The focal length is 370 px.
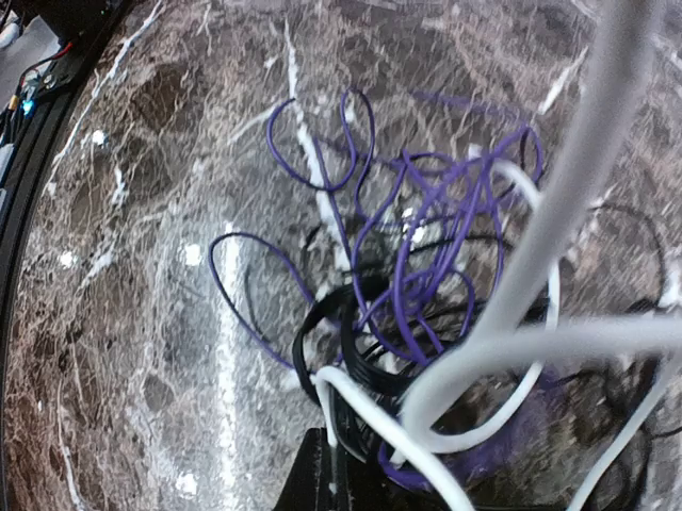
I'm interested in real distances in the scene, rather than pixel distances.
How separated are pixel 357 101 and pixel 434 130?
0.141ft

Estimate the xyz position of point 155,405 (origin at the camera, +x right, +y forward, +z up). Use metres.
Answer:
(-0.077, 0.138, -0.065)

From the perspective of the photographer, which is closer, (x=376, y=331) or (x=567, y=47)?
(x=376, y=331)

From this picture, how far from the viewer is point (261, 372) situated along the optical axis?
13.7cm

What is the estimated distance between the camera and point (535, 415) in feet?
0.374

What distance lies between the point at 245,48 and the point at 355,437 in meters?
0.230

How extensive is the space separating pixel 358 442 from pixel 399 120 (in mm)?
144

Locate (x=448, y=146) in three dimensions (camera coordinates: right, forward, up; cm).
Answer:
(5.5, 15.9, 5.1)

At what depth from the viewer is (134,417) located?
0.450 feet

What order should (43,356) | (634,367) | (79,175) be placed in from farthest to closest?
1. (79,175)
2. (43,356)
3. (634,367)

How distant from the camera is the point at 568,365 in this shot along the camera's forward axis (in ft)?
0.386

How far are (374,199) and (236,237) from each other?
0.208 feet

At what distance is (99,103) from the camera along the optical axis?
22.2cm

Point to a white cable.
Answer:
(378,419)

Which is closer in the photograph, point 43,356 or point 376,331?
point 376,331

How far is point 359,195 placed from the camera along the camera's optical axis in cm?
15.7

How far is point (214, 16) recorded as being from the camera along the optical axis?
0.772 ft

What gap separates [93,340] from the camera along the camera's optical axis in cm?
15.4
